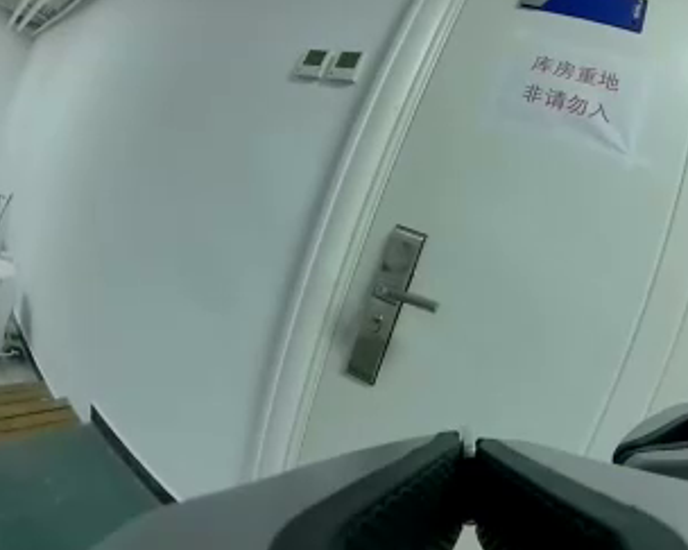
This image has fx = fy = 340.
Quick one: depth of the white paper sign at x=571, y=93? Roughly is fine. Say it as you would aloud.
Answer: four hundred ninety-nine millimetres
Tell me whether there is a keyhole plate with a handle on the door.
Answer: Yes, the door has a metal plate with a lever handle.
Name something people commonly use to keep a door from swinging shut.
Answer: A doorstop.
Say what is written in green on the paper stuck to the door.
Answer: The writing is red, not green; it reads 库房重地 非请勿入.
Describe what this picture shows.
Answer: A gripper is in front of a closed white door with a metal handle and a paper notice in Chinese, next to a plain white wall with two small panels on it.
